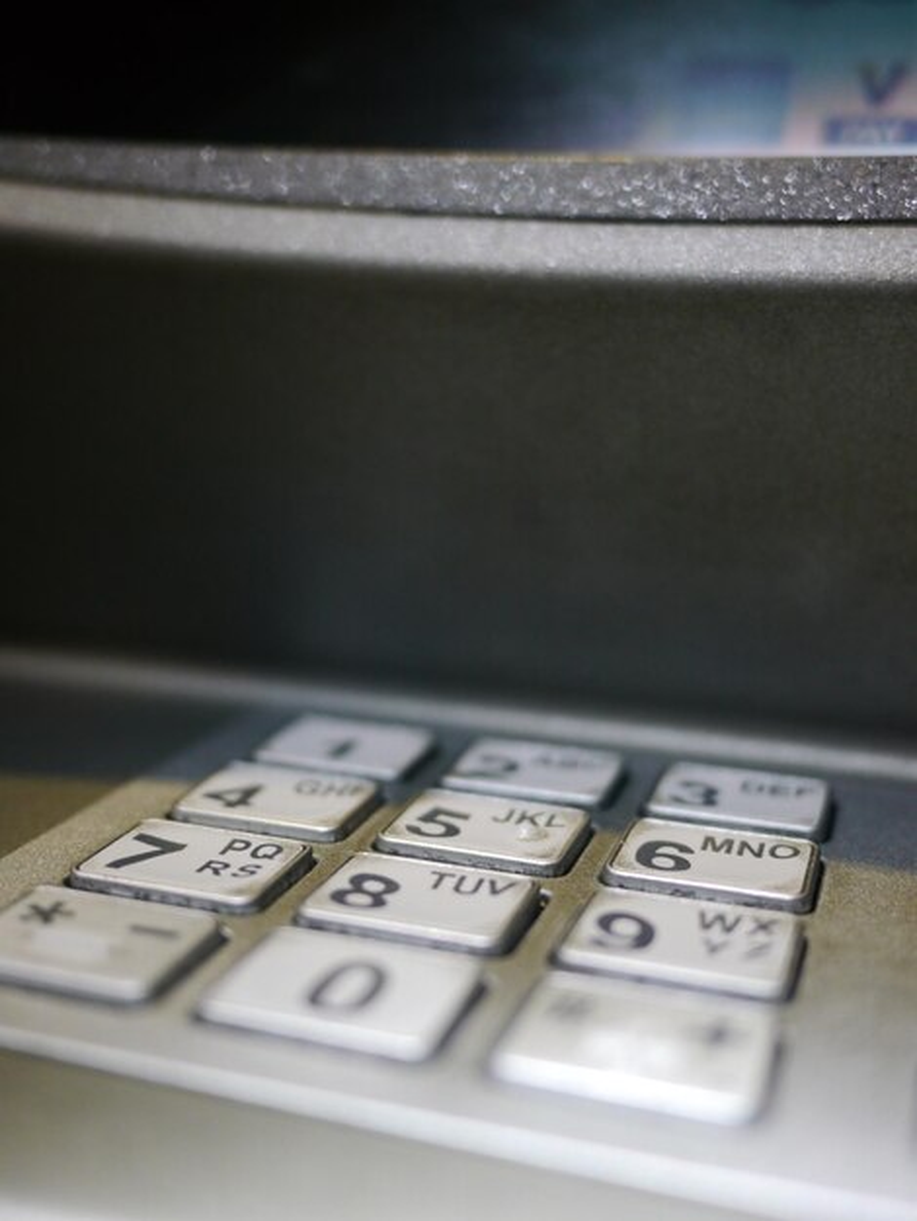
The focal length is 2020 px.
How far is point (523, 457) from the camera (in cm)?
19.1
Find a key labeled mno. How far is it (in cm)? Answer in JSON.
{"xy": [717, 865], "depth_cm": 16.6}
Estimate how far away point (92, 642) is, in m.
0.22
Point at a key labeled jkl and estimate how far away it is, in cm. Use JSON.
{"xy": [488, 831], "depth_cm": 17.2}
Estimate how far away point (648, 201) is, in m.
0.18
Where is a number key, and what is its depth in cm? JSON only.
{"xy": [346, 993], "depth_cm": 14.9}
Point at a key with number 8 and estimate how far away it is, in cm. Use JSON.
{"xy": [424, 904], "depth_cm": 15.9}
